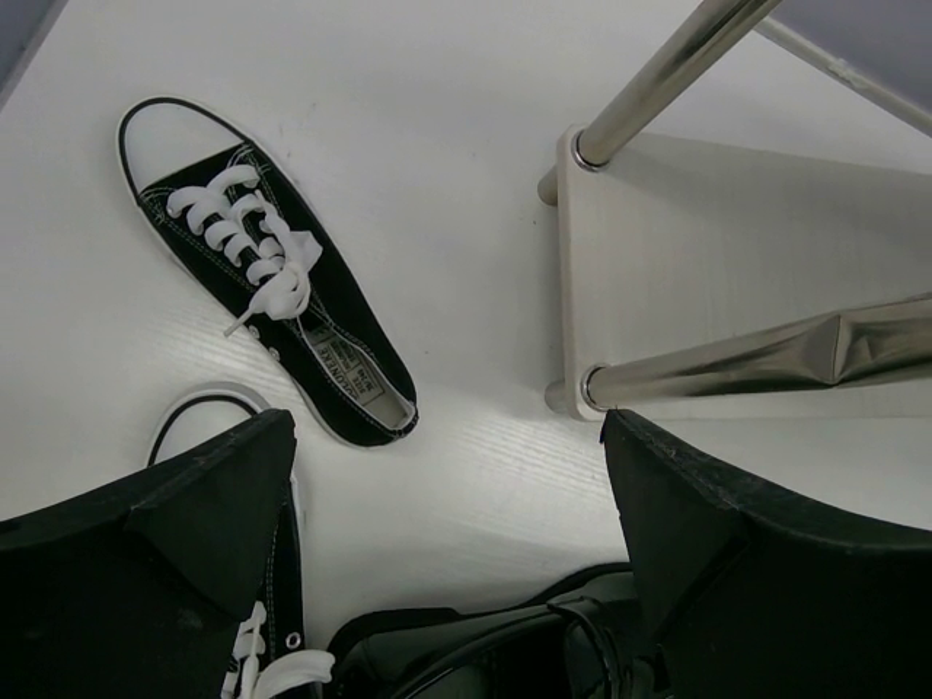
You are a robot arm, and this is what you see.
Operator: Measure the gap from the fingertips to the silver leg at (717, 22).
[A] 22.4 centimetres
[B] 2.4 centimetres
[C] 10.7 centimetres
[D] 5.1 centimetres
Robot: [A] 22.4 centimetres
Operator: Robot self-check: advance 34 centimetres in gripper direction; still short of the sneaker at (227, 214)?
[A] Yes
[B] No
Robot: [B] No
